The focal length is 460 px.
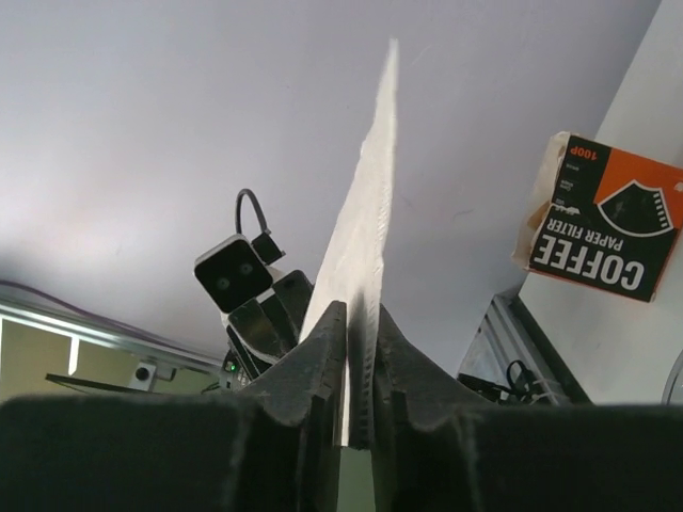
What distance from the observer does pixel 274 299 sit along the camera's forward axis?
11.59 inches

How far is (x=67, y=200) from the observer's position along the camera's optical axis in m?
0.806

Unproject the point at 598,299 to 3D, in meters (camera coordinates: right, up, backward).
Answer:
(0.301, -0.051, -0.524)

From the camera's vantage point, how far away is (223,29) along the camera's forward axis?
2.263 ft

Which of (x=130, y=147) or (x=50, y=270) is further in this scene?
(x=50, y=270)

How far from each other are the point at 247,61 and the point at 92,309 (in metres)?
0.546

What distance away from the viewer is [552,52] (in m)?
0.670

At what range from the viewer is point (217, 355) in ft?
2.952

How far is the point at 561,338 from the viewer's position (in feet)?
1.883

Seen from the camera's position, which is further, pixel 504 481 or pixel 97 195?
pixel 97 195

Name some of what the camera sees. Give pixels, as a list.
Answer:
- filter (369, 203)

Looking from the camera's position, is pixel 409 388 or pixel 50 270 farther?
pixel 50 270

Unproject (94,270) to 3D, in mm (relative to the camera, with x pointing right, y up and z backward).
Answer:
(-449, -26, -854)

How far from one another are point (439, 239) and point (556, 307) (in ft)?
0.788

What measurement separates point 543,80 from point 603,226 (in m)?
0.355

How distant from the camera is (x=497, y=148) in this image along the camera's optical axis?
2.383 ft

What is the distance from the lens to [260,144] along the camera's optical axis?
0.747m

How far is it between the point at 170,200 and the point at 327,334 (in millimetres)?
749
